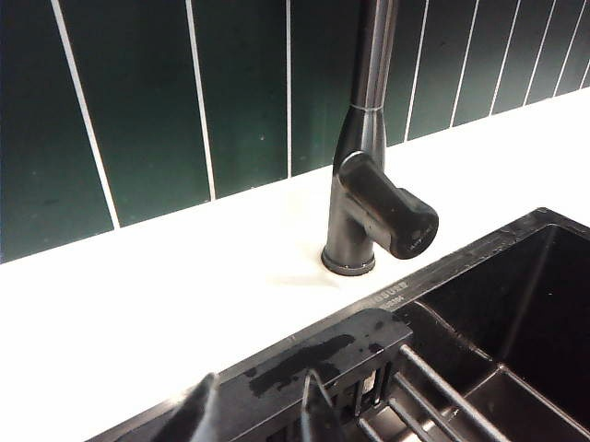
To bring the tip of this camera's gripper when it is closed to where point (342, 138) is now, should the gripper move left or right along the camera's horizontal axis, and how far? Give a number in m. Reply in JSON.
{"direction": "right", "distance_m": 0.039}

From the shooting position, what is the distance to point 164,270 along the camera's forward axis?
1.127 ft

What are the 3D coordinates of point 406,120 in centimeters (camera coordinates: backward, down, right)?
(-45.2, -11.0, 11.1)

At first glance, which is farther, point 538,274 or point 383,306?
point 538,274

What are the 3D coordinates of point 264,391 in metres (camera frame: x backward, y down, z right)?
(-0.258, 0.104, -0.024)

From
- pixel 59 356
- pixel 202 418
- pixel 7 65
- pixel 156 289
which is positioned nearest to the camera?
pixel 202 418

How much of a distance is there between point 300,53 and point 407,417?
297 millimetres

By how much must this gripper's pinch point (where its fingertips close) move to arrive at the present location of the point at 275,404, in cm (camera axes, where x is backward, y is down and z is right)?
(-15.6, 7.1, -0.7)

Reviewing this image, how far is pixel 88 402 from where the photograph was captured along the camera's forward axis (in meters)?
0.26

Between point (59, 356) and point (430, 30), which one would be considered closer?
point (59, 356)

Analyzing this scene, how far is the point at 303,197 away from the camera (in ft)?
1.30

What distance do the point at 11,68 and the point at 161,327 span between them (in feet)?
0.62

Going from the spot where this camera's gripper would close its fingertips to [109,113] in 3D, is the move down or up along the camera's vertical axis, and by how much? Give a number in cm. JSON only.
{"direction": "up", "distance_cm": 10.9}

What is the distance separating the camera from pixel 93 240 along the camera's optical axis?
1.006ft

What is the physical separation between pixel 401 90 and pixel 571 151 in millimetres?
327

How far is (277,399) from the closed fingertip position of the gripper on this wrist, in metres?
0.17

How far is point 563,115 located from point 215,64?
1.876 ft

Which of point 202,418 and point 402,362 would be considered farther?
point 402,362

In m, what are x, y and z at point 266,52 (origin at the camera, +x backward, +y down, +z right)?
(-0.319, -0.130, -0.027)

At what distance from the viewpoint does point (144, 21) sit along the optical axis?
262mm

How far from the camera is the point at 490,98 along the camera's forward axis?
20.75 inches

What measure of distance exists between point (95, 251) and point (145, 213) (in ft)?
0.15

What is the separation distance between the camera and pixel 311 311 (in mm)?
324

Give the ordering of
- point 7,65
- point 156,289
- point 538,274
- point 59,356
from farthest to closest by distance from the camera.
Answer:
point 538,274 > point 156,289 > point 59,356 > point 7,65

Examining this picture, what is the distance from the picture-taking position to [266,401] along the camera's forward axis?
0.25m

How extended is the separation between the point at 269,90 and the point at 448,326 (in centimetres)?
26.5

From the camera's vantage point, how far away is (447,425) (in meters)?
0.29
